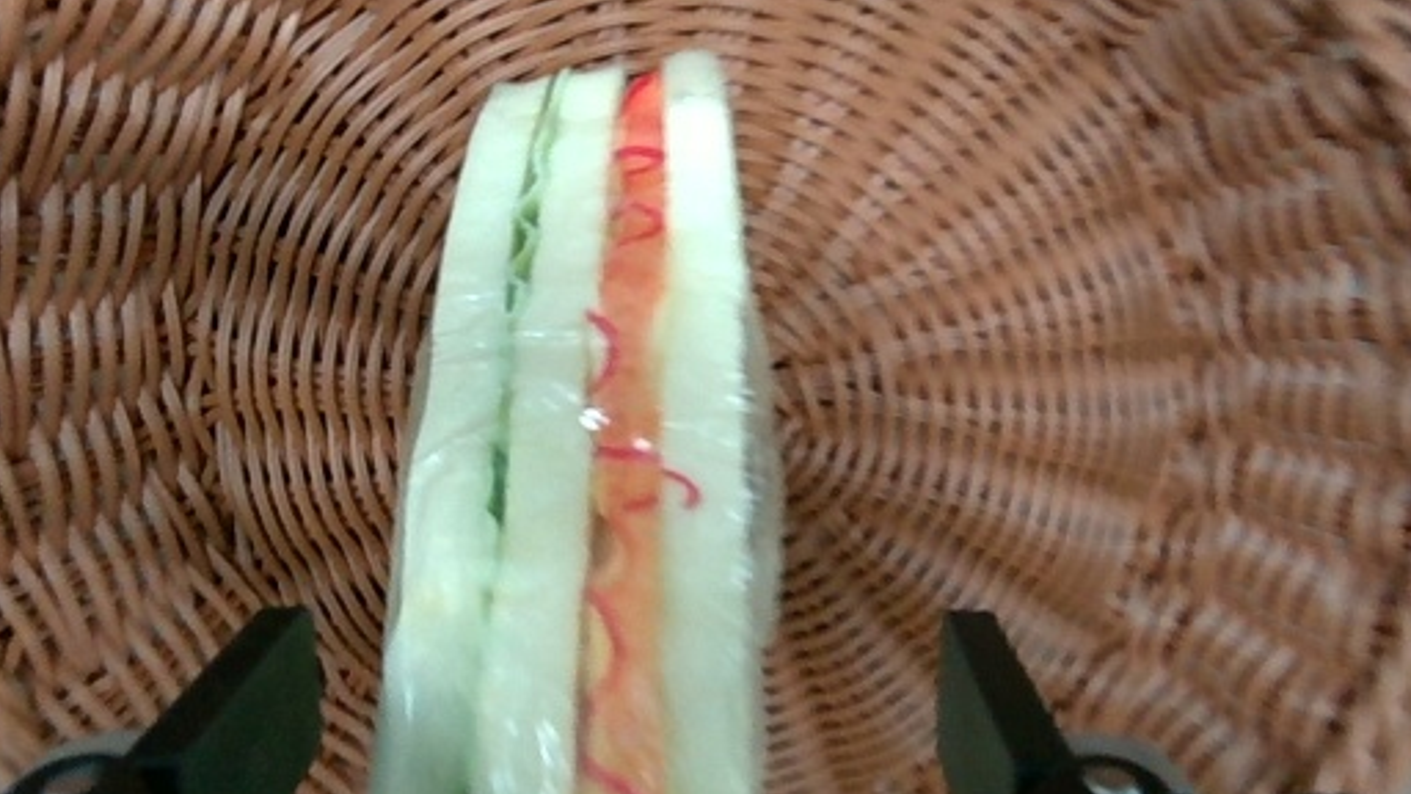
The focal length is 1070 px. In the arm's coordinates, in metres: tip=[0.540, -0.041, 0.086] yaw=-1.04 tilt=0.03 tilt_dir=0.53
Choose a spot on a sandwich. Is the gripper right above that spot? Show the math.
Sandwich: pixel (585, 522)
Spot straight below the gripper: (636, 630)
Offset right in the image: about -0.006 m
Offset up in the image: about 0.022 m
Image right, in the arm's axes = (cos(yaw), sin(yaw)) = (cos(-1.04), sin(-1.04)) = (0.506, -0.862)
Image up, in the arm's axes = (-sin(yaw), cos(yaw)) = (0.862, 0.506)
Move = offset right * image right + offset up * image up = -0.006 * (0.506, -0.862) + 0.022 * (0.862, 0.506) = (0.016, 0.016) m
Goal = tip + move = (0.540, -0.041) + (0.016, 0.016) = (0.556, -0.025) m
Distance to move = sqrt(0.016^2 + 0.016^2) = 0.023 m
Lined up (within 0.02 m)? 0.023 >= 0.02, so no
